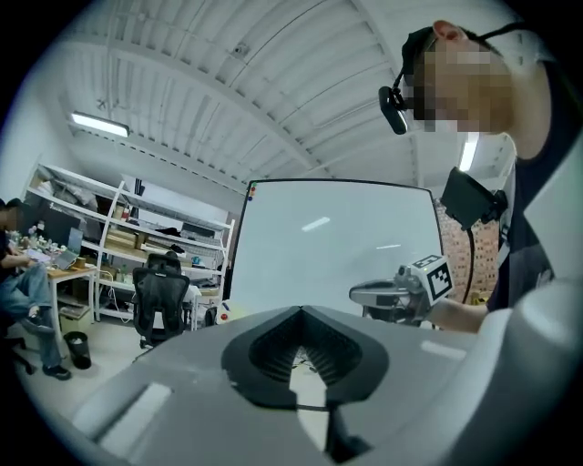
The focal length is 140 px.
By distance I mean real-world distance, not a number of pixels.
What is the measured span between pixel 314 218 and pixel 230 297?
60.5 cm

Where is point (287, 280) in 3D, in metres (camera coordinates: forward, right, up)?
(0.642, -0.032, -0.215)

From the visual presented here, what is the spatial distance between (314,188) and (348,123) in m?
1.29

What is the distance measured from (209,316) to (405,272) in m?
2.40

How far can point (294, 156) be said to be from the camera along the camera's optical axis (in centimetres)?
169.6

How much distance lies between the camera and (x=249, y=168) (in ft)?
7.31

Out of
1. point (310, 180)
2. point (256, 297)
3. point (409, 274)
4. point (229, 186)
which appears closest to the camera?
point (409, 274)

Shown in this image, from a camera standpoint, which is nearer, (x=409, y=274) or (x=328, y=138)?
(x=409, y=274)

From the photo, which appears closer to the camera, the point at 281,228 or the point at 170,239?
the point at 281,228

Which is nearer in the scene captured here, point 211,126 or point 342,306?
point 342,306

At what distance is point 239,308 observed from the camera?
24.20 inches

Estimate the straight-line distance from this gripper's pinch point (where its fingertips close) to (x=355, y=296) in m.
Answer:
0.17

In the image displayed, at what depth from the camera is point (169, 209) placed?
1.64m

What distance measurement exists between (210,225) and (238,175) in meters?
1.08

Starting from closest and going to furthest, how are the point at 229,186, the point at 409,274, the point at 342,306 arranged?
1. the point at 409,274
2. the point at 342,306
3. the point at 229,186

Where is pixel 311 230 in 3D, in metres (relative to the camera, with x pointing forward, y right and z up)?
(0.688, 0.085, 0.027)

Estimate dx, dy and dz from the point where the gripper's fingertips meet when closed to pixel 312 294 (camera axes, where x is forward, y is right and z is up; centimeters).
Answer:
(49.8, 7.9, -21.8)

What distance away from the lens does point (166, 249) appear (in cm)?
155.5

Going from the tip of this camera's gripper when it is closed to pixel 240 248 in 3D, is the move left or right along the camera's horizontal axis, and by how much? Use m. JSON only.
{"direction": "left", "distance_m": 0.297}

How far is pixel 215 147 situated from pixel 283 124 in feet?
3.75

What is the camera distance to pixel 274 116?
1.30m

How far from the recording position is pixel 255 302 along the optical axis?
24.99 inches

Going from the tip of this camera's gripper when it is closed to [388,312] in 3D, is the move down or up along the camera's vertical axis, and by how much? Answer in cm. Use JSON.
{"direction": "down", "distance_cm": 9.1}

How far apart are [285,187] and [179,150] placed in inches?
93.76

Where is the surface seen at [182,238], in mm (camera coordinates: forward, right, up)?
(1711, -1643, -42)

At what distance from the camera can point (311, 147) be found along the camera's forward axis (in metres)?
1.73

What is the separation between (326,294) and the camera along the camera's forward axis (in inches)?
23.56
